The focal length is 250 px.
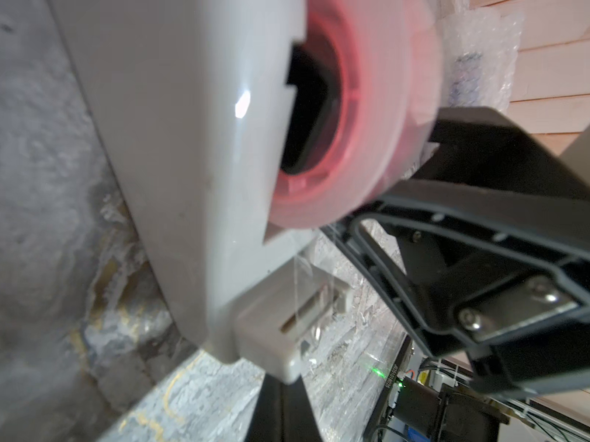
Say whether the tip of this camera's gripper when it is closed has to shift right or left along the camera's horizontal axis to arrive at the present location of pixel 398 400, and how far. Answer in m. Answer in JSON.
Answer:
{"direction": "right", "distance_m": 0.170}

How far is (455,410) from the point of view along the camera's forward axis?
1.197 feet

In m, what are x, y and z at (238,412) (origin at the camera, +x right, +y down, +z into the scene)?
(-0.028, 0.088, 0.118)

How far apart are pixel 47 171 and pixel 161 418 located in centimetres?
8.4

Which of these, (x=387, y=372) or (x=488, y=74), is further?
(x=387, y=372)

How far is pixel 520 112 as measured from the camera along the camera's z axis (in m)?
0.440

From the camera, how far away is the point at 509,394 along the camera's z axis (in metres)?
0.081

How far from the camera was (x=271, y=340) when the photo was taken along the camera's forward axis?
61 mm

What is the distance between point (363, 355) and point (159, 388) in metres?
0.237

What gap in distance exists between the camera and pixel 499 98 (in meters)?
0.242

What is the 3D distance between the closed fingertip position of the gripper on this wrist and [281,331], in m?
0.040

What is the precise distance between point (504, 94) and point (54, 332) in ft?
1.115

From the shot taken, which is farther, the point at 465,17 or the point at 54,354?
the point at 465,17

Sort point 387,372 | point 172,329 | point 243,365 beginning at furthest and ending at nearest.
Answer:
point 387,372 → point 243,365 → point 172,329

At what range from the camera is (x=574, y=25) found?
1.226 feet

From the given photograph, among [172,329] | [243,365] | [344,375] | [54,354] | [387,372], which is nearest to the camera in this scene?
[54,354]

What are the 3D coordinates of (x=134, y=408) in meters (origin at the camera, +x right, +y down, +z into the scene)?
(-0.052, 0.057, 0.076)

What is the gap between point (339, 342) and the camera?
207 mm

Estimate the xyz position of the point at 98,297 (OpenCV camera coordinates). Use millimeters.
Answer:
(-53, 19, 63)

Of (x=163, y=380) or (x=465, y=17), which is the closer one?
(x=163, y=380)

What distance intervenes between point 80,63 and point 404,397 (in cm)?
50.7

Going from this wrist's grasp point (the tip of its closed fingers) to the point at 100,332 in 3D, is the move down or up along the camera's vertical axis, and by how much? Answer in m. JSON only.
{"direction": "up", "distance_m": 0.023}

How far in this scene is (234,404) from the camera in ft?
0.376

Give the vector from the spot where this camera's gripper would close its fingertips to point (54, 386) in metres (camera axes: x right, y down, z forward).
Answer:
(-0.056, -0.013, -0.035)

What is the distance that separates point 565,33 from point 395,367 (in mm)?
525

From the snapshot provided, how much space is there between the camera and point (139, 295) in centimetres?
7.2
